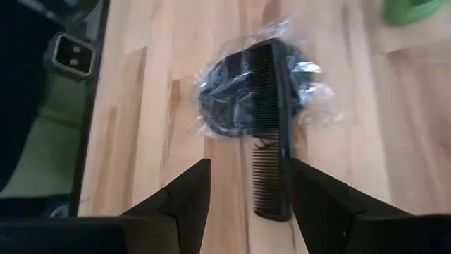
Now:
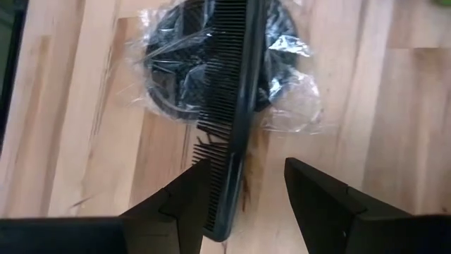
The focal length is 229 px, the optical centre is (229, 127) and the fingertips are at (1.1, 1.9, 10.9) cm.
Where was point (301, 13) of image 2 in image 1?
[308, 47]
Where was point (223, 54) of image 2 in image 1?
[262, 82]
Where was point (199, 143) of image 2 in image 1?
[255, 148]
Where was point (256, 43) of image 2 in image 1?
[283, 70]
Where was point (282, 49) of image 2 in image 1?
[301, 70]
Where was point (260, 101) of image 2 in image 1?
[295, 106]
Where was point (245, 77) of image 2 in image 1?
[281, 93]
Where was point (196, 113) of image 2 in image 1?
[247, 130]
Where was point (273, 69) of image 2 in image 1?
[299, 85]
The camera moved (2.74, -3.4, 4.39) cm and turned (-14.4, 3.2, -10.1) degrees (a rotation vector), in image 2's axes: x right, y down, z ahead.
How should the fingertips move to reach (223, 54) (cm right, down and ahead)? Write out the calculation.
Same point in image 1: (262, 82)
Lens distortion: small
Corrected for the turn = (262, 82) rotated by (14.4, -3.2, 10.1) degrees = (264, 25)
Parallax in x = 264 − 223 = 41 px
Pixels from centre = 264 − 229 = 35 px
Depth = (focal length × move right − pixels from centre × move ahead) / parallax = (229 × 2.74 − 35 × 4.39) / 41 = (627.46 − 153.65) / 41 = 473.81 / 41 = 11.6 cm
Right of the camera = (x − centre x) × depth / focal length = (223 − 229) × 11.6 / 229 = -0.3 cm
Down from the camera = (y − centre y) × depth / focal length = (54 − 127) × 11.6 / 229 = -3.7 cm
Offset = (right, down, depth) − fingertips = (-0.3, -3.7, 11.6) − (1.1, 1.9, 10.9) = (-1.4, -5.6, 0.7) cm
Would the fingertips close on that exact spot? no
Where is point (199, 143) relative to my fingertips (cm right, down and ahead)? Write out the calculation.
Same point in image 1: (255, 148)
Lens distortion: small
Corrected for the turn = (255, 148) rotated by (14.4, -3.2, 10.1) degrees = (243, 94)
Parallax in y = 94 − 143 = -49 px
Pixels from centre = 94 − 127 = -33 px
Depth = (focal length × move down − pixels from centre × move ahead) / parallax = (229 × (-3.4) − (-33) × 4.39) / (-49) = (-778.6 − (-144.87)) / (-49) = -633.73 / (-49) = 12.9 cm
Right of the camera = (x − centre x) × depth / focal length = (199 − 229) × 12.9 / 229 = -1.7 cm
Down from the camera = (y − centre y) × depth / focal length = (143 − 127) × 12.9 / 229 = 0.9 cm
Offset = (right, down, depth) − fingertips = (-1.7, 0.9, 12.9) − (1.1, 1.9, 10.9) = (-2.8, -1.0, 2.0) cm
Would the fingertips close on that exact spot? no
